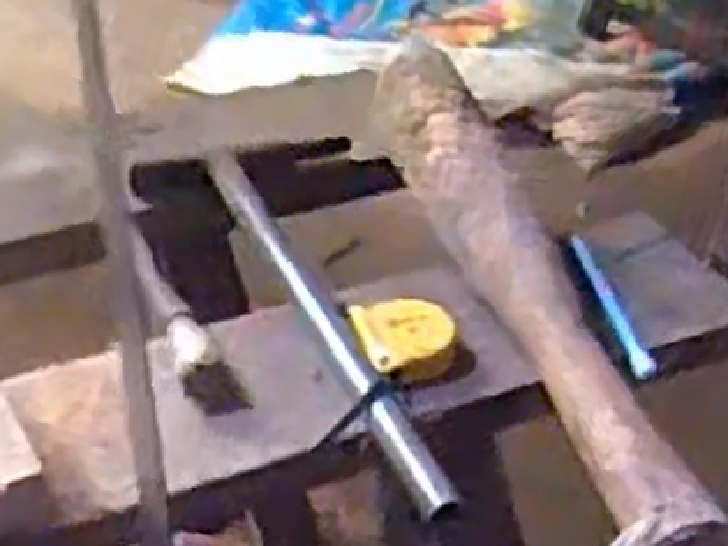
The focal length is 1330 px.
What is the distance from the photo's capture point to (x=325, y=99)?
41.57 inches

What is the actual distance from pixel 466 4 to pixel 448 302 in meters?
1.50

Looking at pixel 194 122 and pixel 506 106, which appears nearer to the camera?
pixel 194 122

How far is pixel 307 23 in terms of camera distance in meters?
2.20

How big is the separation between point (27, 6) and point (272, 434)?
2.02 meters

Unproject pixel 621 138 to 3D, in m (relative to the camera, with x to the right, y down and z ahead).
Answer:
(0.364, -0.190, 1.903)

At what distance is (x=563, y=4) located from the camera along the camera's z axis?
2151mm

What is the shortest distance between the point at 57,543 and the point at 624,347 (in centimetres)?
34.3

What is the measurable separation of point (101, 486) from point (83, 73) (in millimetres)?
1901

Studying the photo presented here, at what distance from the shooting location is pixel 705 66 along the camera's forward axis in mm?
1912

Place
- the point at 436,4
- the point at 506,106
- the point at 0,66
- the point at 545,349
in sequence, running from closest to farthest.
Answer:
1. the point at 545,349
2. the point at 506,106
3. the point at 436,4
4. the point at 0,66

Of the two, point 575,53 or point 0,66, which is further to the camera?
point 0,66

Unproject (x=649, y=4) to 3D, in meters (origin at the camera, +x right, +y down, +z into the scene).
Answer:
(0.430, -0.405, 2.038)

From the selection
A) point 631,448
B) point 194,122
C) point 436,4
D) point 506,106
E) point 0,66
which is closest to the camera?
point 631,448

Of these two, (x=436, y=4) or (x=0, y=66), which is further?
(x=0, y=66)

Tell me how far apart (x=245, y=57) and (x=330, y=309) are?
1.42 meters

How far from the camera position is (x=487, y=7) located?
220.1cm

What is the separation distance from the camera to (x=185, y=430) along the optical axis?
737 millimetres

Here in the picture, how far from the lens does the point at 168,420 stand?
74.4cm

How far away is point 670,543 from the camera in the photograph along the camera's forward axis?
2.061 feet

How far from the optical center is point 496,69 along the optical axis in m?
1.92

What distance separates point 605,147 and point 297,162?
101.1 cm

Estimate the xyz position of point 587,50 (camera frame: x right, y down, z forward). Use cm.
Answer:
(33.8, -33.6, 203.3)
